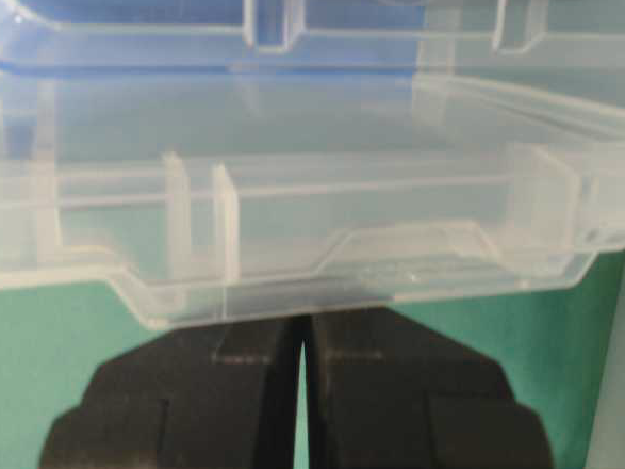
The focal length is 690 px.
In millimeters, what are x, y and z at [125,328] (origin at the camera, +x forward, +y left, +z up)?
(294, 80, -40)

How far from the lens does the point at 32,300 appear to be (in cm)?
28.2

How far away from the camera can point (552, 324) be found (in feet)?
1.148

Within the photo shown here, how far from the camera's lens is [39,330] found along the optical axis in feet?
0.937

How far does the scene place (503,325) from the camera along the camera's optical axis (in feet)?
1.127

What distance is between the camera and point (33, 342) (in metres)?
0.286

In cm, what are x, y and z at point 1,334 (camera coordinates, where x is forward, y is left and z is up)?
(28.3, 12.8, -4.1)

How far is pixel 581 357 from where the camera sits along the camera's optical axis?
36.0cm

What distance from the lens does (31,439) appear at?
0.298 m

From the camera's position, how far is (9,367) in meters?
0.287

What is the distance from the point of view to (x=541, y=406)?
0.363m

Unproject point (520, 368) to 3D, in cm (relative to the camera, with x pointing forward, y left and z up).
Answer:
(35.4, -10.6, -6.8)
